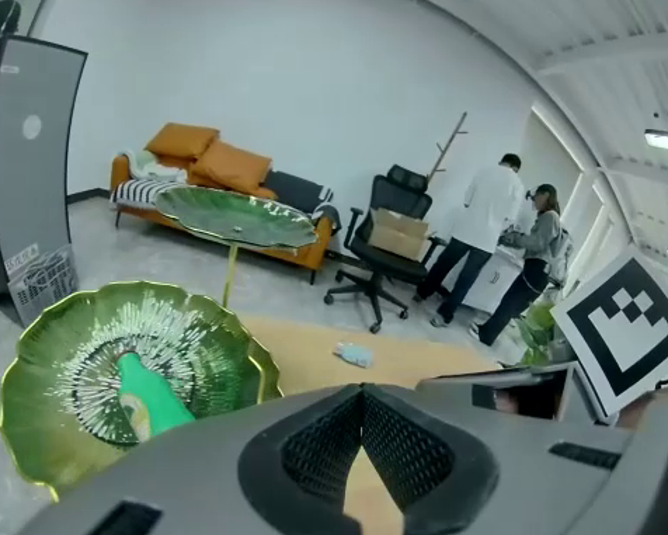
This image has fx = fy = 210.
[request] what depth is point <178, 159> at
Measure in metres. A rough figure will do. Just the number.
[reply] 1.5
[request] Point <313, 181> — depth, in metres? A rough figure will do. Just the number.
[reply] 1.8
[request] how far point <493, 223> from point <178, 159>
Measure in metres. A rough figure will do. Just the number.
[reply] 2.5
